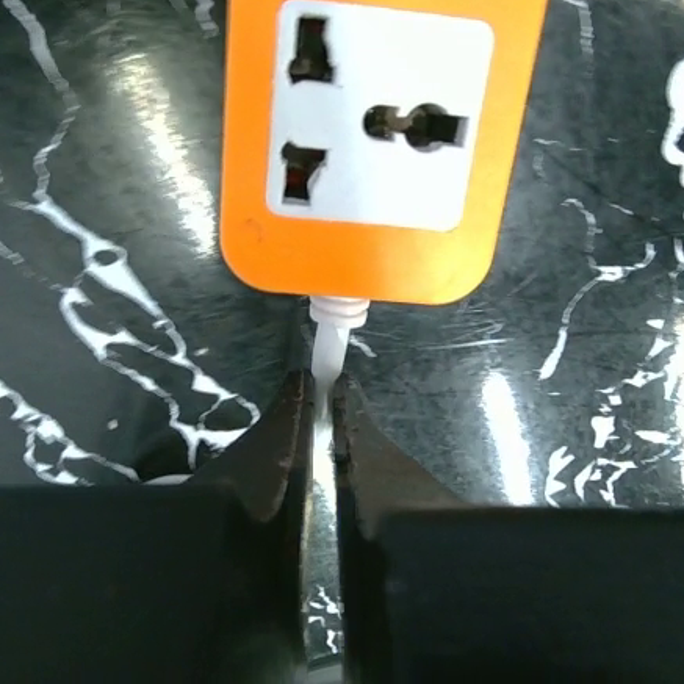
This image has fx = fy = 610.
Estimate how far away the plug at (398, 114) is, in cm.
10.0
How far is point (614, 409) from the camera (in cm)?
20.0
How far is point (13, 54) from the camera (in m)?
0.13
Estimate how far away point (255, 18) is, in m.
0.09
